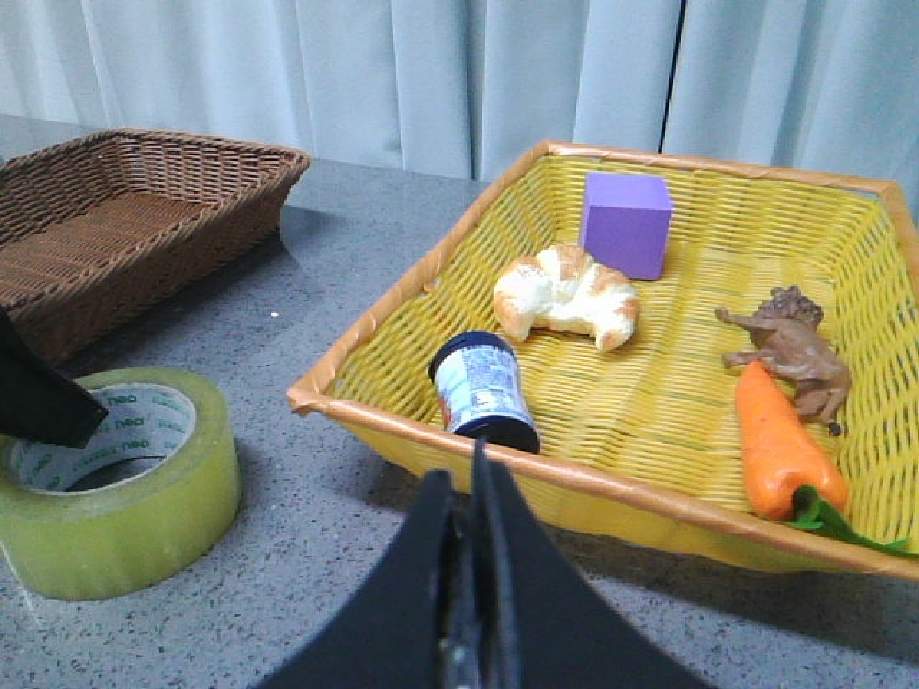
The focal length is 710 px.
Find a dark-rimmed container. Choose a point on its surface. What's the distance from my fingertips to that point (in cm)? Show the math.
Where the fingertips would meet: pixel (472, 521), depth ~ 11.7 cm
Dark-rimmed container: pixel (481, 392), depth ~ 34.6 cm
Ahead = object depth - fingertip depth = 34.6 - 11.7 = 22.9 cm
Right of the fingertips ~ 1.0 cm
Down from the fingertips ~ 0.0 cm
Distance = sqrt(ahead**2 + right**2 + down**2) = sqrt(22.9**2 + 1.0**2 + 0.0**2) = 22.9 cm
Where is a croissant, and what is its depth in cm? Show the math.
Location: (563, 294)
Opposite edges: (494, 285), (638, 307)
Size in pixels = sqrt((638 - 494)**2 + (307 - 285)**2) = 146 px
Actual size ~ 9.4 cm
Depth = focal length * actual size / size in pixels = 710 * 9.4 / 146 = 45.7 cm
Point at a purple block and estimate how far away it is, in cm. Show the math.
Location: (628, 224)
Opposite edges: (581, 222), (669, 229)
Size in pixels = sqrt((669 - 581)**2 + (229 - 222)**2) = 88 px
Actual size ~ 6.3 cm
Depth = focal length * actual size / size in pixels = 710 * 6.3 / 88 = 50.8 cm
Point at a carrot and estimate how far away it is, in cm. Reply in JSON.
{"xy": [776, 438], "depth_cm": 33.7}
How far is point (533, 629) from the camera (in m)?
0.070
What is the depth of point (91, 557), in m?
0.307
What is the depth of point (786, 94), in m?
0.648
